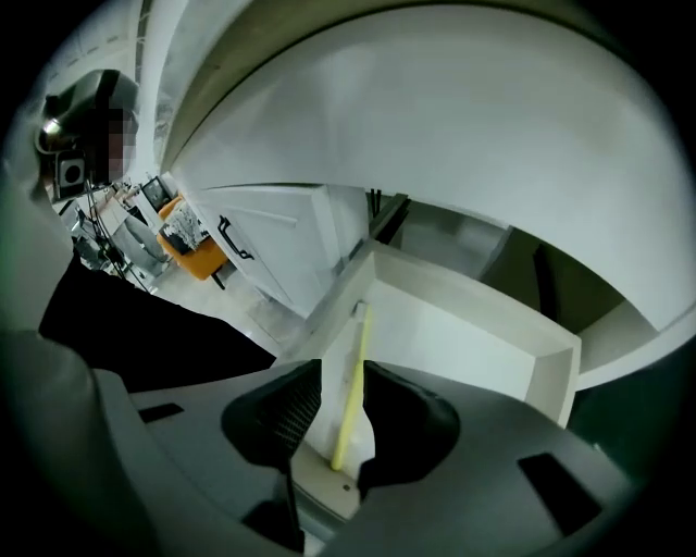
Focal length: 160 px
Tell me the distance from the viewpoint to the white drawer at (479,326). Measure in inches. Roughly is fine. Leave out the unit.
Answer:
6
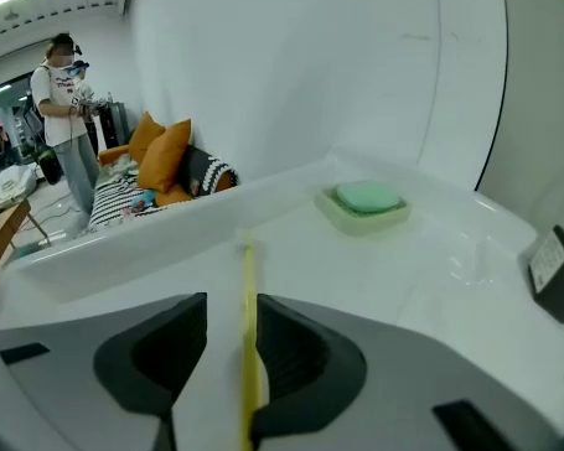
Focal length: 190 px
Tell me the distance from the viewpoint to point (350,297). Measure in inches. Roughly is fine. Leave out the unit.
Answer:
6
